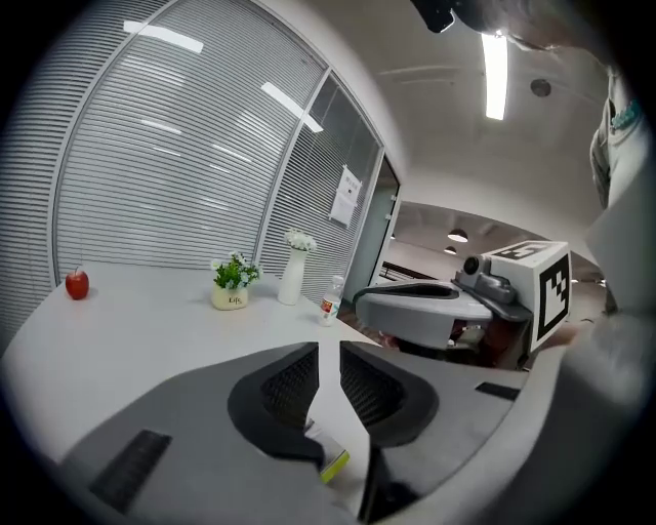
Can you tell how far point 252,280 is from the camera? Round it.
53 centimeters

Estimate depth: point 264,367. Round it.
6 centimeters

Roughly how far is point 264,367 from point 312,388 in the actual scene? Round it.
5 centimeters

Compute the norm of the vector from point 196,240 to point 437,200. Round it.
300 centimeters

